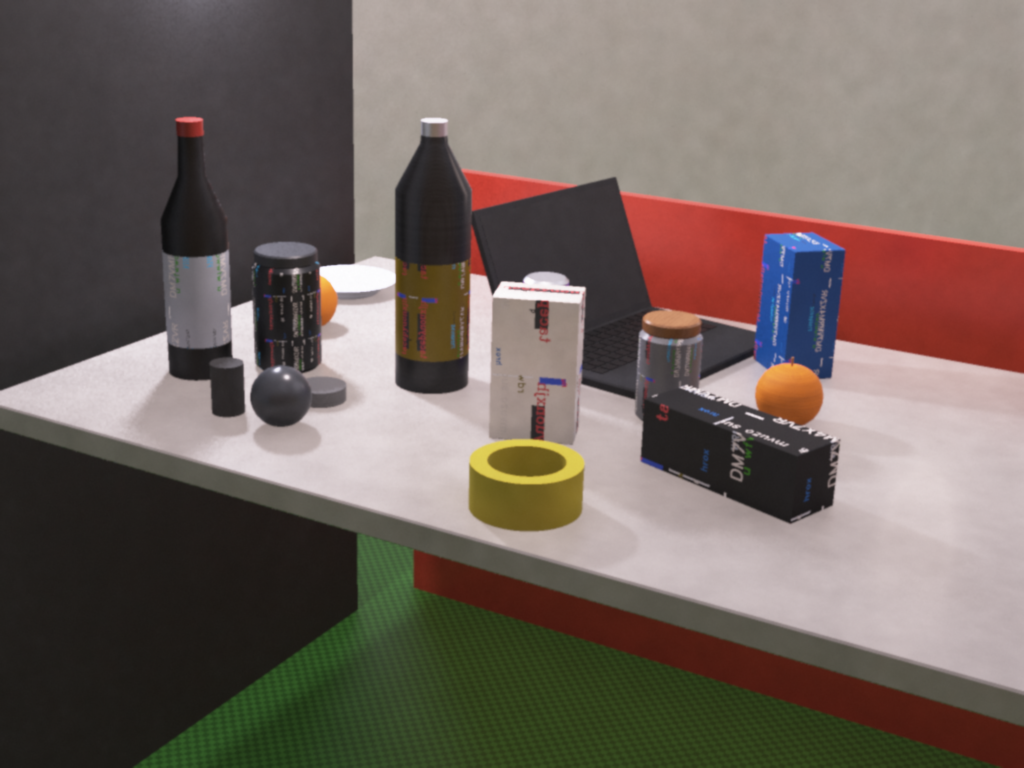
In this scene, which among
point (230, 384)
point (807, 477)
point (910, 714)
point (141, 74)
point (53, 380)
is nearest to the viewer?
point (807, 477)

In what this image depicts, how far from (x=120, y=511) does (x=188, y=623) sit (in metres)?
0.255

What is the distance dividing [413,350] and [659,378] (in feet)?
0.956

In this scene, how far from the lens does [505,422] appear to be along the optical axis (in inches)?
60.22

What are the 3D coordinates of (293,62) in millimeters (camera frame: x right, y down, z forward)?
(-315, -463, 2055)

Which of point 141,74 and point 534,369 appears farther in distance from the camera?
point 141,74

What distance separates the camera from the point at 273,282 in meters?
1.668

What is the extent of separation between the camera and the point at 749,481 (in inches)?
54.37

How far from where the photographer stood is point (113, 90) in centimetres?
176.1

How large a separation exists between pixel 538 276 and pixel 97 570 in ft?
2.407

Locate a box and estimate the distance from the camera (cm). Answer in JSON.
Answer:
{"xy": [740, 452], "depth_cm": 138.2}

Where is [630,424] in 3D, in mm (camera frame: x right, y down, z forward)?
(132, 45, 1589)

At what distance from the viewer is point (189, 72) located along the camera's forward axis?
1.872 m

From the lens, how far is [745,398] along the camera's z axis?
1680 mm

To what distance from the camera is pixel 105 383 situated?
1666mm

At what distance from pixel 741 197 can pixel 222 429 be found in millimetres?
3207

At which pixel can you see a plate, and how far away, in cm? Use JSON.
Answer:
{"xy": [357, 280], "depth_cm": 209.4}

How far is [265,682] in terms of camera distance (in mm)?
2266

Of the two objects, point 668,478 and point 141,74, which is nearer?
point 668,478
